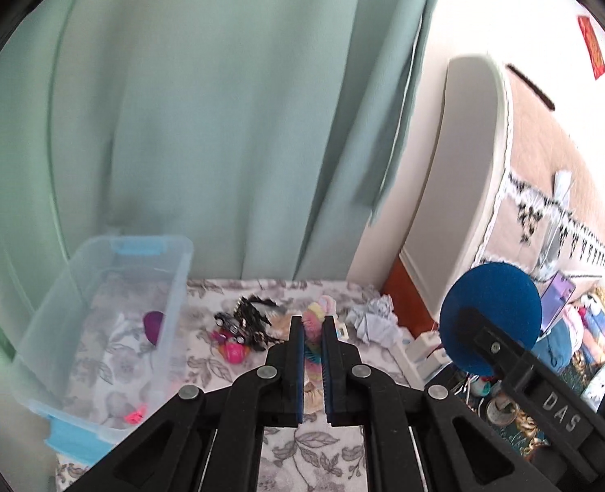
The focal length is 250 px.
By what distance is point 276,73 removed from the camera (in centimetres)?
27.9

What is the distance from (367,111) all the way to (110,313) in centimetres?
57.5

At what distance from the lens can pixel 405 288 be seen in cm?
48.1

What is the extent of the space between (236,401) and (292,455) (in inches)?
11.44

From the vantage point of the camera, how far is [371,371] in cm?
8.1

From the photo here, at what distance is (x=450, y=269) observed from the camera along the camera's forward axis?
0.363m

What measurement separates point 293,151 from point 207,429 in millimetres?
346

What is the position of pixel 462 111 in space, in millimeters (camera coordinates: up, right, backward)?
(234, 268, -317)

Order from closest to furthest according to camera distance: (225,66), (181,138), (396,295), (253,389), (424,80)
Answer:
(253,389)
(225,66)
(181,138)
(424,80)
(396,295)

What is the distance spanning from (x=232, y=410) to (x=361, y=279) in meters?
0.547

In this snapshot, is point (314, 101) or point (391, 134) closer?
point (314, 101)

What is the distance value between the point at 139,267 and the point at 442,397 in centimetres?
43.7

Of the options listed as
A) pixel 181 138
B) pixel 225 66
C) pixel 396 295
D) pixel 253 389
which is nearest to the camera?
pixel 253 389

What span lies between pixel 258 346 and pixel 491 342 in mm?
343

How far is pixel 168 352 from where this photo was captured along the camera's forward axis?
19.5cm

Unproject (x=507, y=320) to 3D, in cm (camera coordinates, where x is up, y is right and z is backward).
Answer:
(-5.1, 14.5, -12.7)

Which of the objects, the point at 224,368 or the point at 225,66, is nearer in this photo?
the point at 225,66

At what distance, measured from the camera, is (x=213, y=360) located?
358mm

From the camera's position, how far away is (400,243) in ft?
1.728

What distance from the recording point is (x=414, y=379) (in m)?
0.354

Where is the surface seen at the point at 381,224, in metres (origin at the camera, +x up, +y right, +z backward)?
(0.046, 0.163, -0.500)

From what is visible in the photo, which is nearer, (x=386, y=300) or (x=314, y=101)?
(x=314, y=101)

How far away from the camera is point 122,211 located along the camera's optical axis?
1.146 feet
